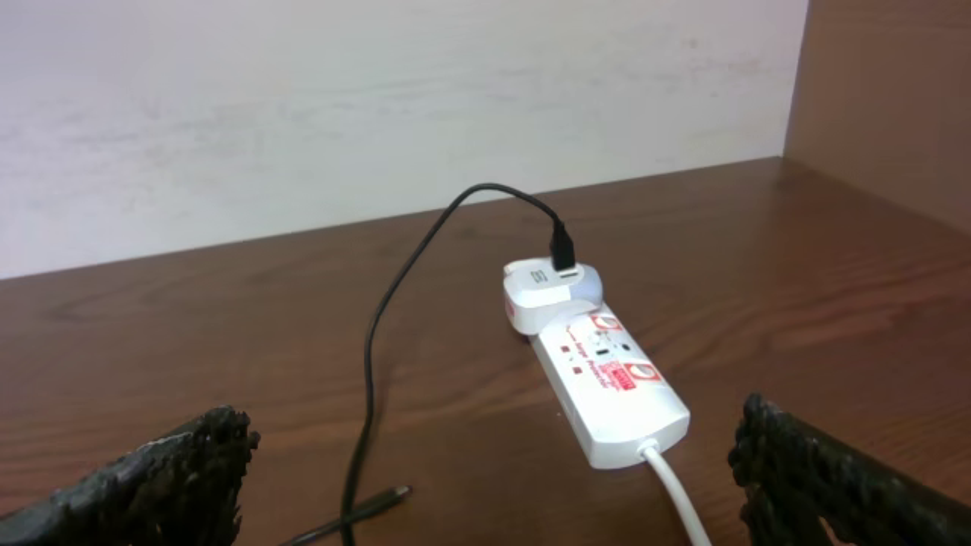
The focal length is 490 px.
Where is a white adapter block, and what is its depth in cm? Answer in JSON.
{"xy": [625, 410], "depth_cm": 28.3}
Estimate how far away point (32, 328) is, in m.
0.47
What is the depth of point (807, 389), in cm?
32.1
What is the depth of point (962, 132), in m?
0.47
